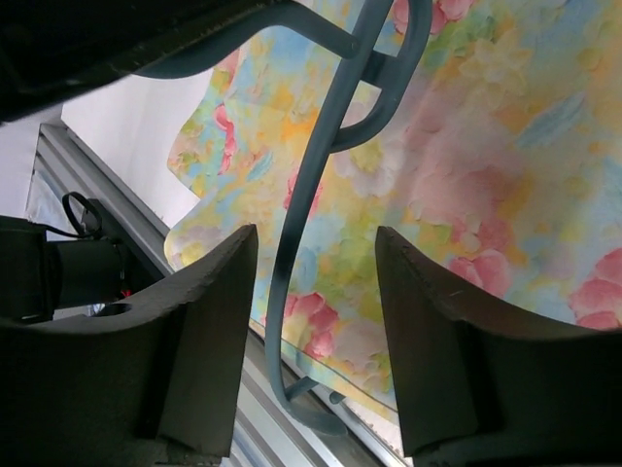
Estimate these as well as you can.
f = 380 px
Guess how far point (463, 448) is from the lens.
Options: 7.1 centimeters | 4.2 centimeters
7.1 centimeters
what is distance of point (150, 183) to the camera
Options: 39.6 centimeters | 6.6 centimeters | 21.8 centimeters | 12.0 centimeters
39.6 centimeters
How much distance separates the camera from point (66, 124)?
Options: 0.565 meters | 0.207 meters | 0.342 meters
0.565 meters
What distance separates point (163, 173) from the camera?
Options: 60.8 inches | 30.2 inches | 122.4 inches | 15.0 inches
15.0 inches
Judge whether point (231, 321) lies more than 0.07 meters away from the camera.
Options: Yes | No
Yes
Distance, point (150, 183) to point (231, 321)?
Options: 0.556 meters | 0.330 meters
0.330 meters
